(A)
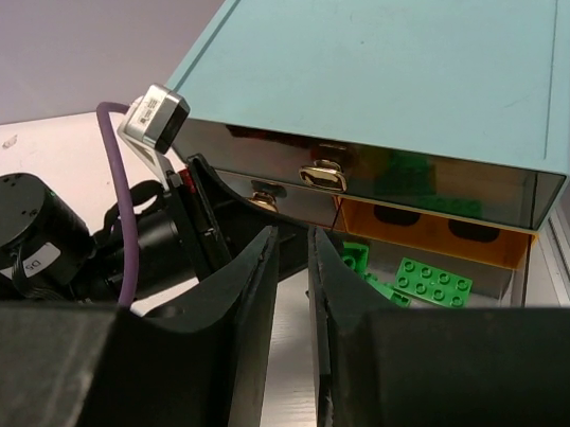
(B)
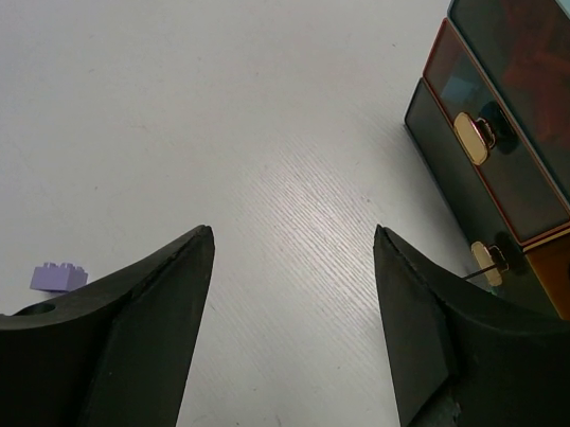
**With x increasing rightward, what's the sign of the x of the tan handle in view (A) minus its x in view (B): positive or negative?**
negative

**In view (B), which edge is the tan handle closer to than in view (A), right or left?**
right

